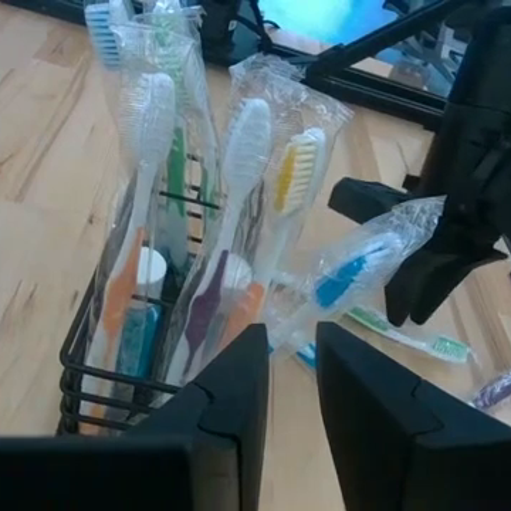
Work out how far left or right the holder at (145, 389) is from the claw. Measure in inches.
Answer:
2.4 inches left
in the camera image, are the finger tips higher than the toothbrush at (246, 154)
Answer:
No
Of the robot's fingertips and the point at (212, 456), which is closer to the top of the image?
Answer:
The robot's fingertips
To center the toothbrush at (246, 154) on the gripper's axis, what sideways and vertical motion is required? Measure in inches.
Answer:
0.5 inches left / 1.4 inches up
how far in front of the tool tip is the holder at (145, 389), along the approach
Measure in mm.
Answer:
Approx. 79 millimetres
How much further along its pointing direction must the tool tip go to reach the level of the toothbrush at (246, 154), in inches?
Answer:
Approx. 2.3 inches
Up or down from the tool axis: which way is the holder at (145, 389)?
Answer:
Down
